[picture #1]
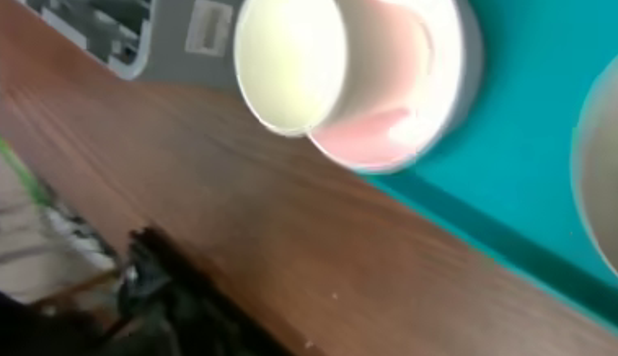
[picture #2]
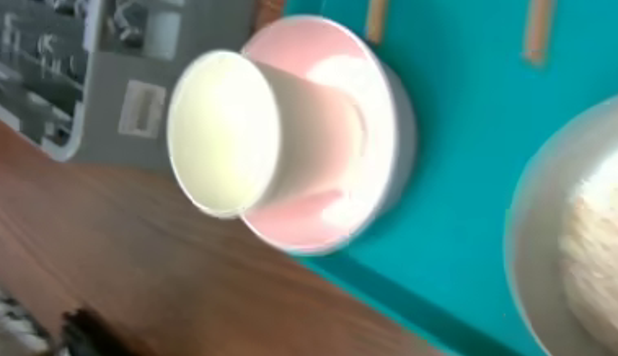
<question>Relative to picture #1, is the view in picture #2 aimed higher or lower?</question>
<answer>higher</answer>
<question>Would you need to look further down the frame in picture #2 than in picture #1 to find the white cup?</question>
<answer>yes</answer>
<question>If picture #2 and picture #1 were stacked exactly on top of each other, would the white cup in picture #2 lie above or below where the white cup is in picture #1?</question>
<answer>below</answer>
